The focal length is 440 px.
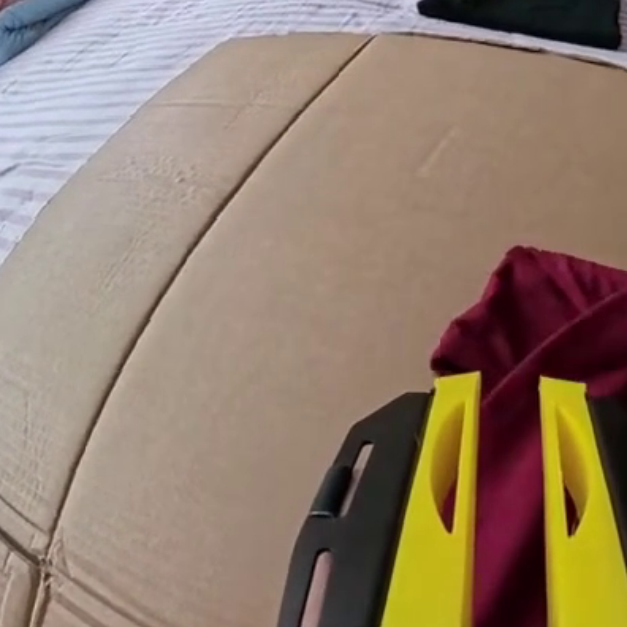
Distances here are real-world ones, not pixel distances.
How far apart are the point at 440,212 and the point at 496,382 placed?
0.752ft

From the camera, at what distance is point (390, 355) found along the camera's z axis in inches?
15.86

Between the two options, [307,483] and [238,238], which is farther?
[238,238]

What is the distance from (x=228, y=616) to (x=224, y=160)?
573 mm

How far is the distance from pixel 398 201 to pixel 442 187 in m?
0.056

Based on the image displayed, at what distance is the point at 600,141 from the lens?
509mm

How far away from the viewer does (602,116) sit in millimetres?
543

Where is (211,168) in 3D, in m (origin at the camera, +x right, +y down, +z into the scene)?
(-0.158, -0.208, 0.662)

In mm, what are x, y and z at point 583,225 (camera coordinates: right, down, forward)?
(288, -108, 429)

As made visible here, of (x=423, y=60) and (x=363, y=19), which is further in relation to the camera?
(x=363, y=19)

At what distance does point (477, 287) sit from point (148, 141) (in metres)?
0.647

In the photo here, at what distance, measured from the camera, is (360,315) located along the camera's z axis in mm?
437

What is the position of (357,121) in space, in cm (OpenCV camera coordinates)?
(4.7, -28.1, 64.1)

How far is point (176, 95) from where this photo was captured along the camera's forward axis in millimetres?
872

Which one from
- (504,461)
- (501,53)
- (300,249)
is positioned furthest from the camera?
(501,53)

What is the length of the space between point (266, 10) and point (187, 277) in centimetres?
102.0

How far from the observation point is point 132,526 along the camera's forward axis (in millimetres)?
392

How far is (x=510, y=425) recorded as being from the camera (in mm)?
311

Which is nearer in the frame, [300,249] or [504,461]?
[504,461]

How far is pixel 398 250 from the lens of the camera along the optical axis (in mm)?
471

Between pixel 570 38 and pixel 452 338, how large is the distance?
2.696ft

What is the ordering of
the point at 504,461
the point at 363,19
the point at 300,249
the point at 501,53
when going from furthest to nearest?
the point at 363,19
the point at 501,53
the point at 300,249
the point at 504,461

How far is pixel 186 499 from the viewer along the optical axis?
0.389 metres
